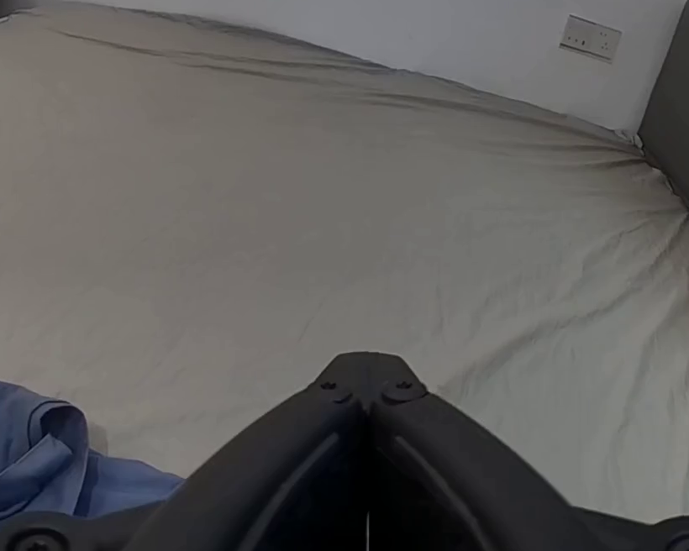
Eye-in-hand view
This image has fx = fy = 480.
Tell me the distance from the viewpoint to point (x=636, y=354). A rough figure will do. Close to 57cm.
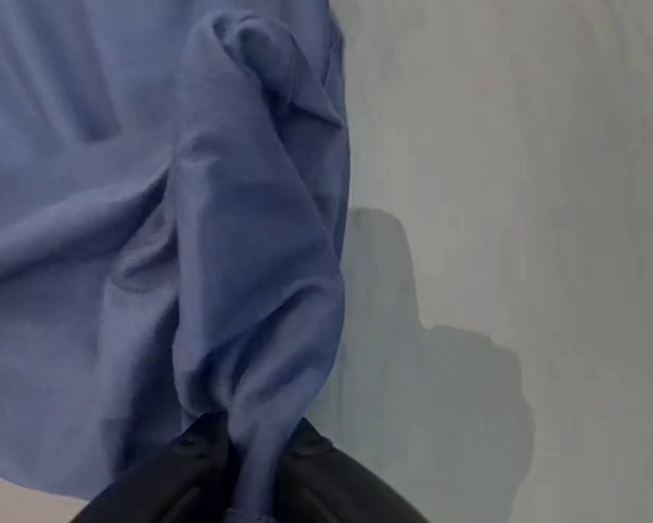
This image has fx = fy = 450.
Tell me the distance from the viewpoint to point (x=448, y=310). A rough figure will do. Close to 16cm.
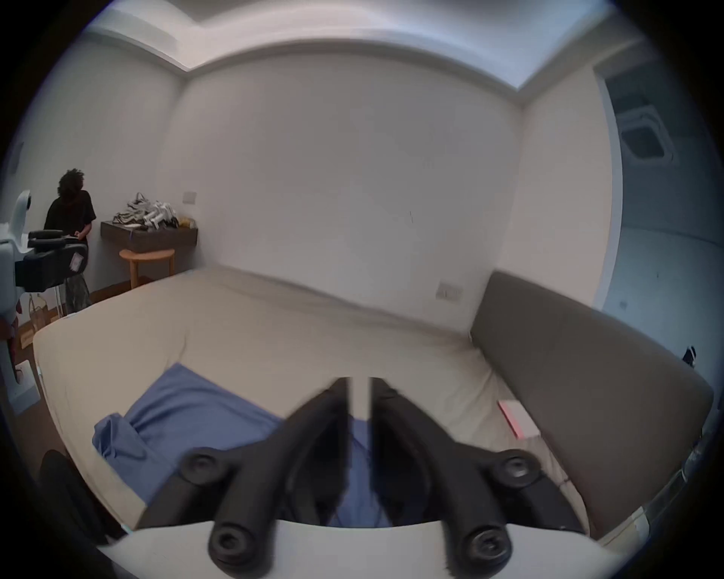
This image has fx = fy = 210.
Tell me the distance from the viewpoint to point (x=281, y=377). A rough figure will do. Close to 62cm.
